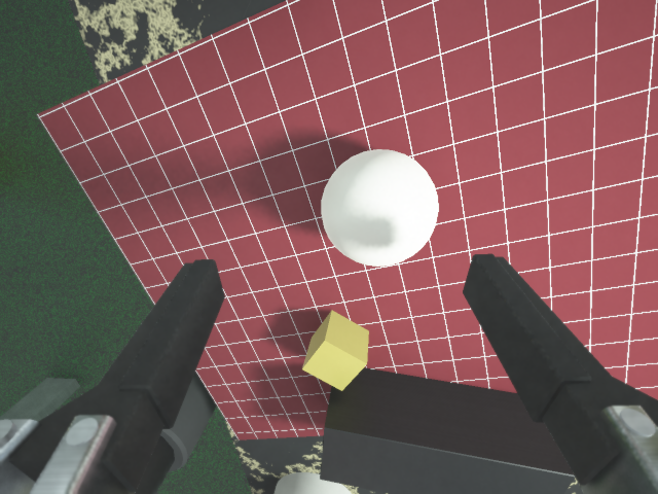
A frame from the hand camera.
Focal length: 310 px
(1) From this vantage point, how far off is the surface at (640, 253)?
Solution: 17.2 centimeters
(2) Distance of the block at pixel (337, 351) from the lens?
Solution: 19.5 centimeters
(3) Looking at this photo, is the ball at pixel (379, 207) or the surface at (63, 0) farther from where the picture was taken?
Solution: the surface at (63, 0)
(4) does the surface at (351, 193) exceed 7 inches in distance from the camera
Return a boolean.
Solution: false
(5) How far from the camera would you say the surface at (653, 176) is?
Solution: 15.5 centimeters
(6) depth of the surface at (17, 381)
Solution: 161.8 centimeters
